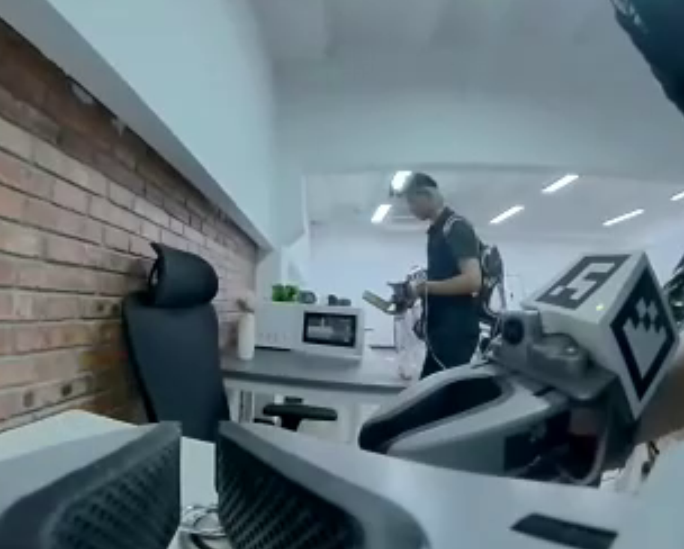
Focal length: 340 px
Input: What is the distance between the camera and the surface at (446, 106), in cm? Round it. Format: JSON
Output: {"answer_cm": 286}
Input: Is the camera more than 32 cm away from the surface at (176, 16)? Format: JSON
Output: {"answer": true}
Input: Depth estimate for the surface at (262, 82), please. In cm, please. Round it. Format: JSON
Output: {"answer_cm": 208}
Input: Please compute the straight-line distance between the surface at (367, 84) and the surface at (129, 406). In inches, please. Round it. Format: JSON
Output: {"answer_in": 116}
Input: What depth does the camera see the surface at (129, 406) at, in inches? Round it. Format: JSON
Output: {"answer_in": 31}
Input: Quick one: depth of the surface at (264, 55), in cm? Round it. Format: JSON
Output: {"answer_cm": 220}
